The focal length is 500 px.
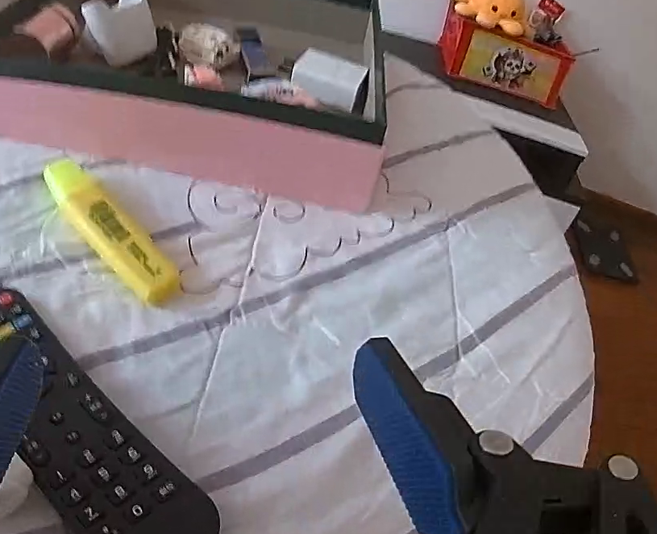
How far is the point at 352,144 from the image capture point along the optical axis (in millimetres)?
254

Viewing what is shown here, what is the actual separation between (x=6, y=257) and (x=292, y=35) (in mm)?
326

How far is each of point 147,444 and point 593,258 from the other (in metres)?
1.61

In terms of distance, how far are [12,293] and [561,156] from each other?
48.57 inches

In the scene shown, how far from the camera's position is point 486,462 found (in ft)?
0.26

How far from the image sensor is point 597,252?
4.910ft

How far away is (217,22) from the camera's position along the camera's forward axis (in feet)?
1.35

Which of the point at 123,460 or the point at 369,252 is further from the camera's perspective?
the point at 369,252

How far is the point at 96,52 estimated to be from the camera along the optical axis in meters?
0.32

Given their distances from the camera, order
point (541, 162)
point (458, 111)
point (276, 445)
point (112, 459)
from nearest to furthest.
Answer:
point (112, 459)
point (276, 445)
point (458, 111)
point (541, 162)

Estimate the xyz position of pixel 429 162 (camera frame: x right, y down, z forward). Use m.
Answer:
(0.071, -0.069, 0.332)

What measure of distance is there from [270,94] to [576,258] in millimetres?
1447

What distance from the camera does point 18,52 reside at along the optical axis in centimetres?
27.9

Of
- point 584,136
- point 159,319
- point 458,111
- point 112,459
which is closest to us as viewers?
point 112,459

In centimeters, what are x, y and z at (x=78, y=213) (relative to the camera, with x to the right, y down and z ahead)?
(-12.2, -2.5, 22.2)

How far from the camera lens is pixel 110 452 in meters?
0.16

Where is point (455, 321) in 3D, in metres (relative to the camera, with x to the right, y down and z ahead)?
(0.065, 0.028, 0.247)

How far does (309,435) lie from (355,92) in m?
0.24

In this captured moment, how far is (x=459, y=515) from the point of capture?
0.232 ft

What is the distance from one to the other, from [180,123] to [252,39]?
158 mm

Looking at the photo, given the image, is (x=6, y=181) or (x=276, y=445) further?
(x=6, y=181)

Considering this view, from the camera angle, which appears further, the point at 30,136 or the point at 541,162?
the point at 541,162

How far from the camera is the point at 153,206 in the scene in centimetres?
25.4
